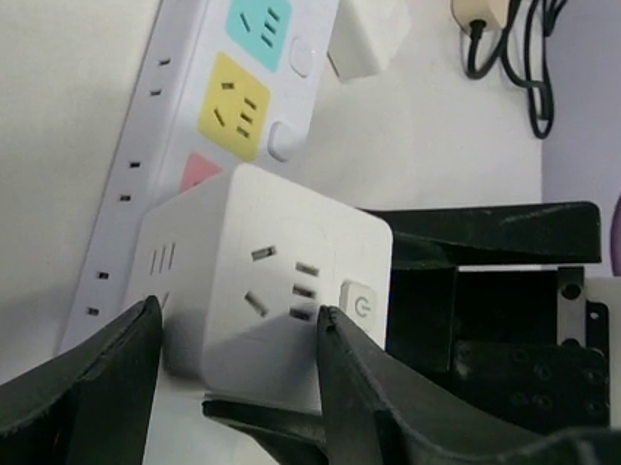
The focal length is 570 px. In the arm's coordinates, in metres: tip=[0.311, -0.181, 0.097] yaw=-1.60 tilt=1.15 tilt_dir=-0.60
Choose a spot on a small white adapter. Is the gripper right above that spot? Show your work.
Small white adapter: at (241, 258)
Going straight down, the gripper lands at: (238, 315)
Offset right in the image ~ 0.001 m
Offset up in the image ~ 0.015 m
Image right, in the arm's axes = (cos(yaw), sin(yaw)) = (cos(-1.60), sin(-1.60)) = (-0.029, -1.000)
Image up, in the arm's axes = (-sin(yaw), cos(yaw)) = (1.000, -0.029)
Move = offset right * image right + offset up * image up = 0.001 * (-0.029, -1.000) + 0.015 * (1.000, -0.029) = (0.015, -0.001) m
Goal = tip + move = (0.311, -0.181) + (0.015, -0.001) = (0.326, -0.182) m
Distance to move = sqrt(0.015**2 + (-0.001)**2) = 0.015 m
Lined up (within 0.02 m)? 0.015 < 0.02, so yes
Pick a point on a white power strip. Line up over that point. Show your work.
White power strip: at (225, 91)
Going straight down, the gripper lands at: (238, 315)
Offset right in the image ~ 0.052 m (measured parallel to the ground, though from here the point appears left of the landing spot)
Offset up in the image ~ 0.078 m
Image right, in the arm's axes = (cos(yaw), sin(yaw)) = (cos(-1.60), sin(-1.60)) = (-0.029, -1.000)
Image up, in the arm's axes = (-sin(yaw), cos(yaw)) = (1.000, -0.029)
Move = offset right * image right + offset up * image up = 0.052 * (-0.029, -1.000) + 0.078 * (1.000, -0.029) = (0.076, -0.054) m
Goal = tip + move = (0.311, -0.181) + (0.076, -0.054) = (0.387, -0.235) m
Distance to move = sqrt(0.076**2 + (-0.054)**2) = 0.093 m
Lined up before moving (within 0.02 m)? 0.093 >= 0.02, so no
